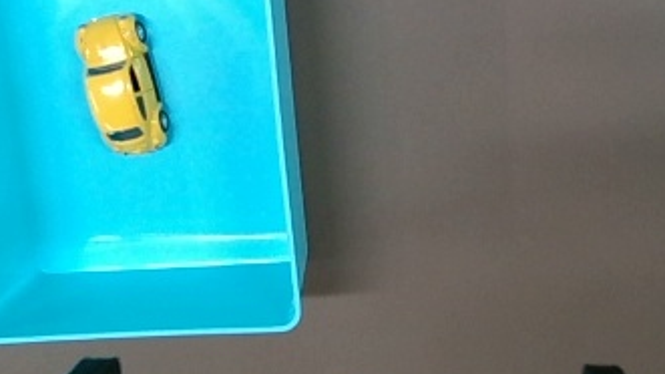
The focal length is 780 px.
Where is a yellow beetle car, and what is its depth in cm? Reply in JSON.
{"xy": [129, 115], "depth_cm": 57.1}
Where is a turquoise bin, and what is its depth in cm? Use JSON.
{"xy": [71, 238], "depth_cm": 62.5}
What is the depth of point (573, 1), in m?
0.58
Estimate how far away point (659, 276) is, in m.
0.62
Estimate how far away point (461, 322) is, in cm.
62.9
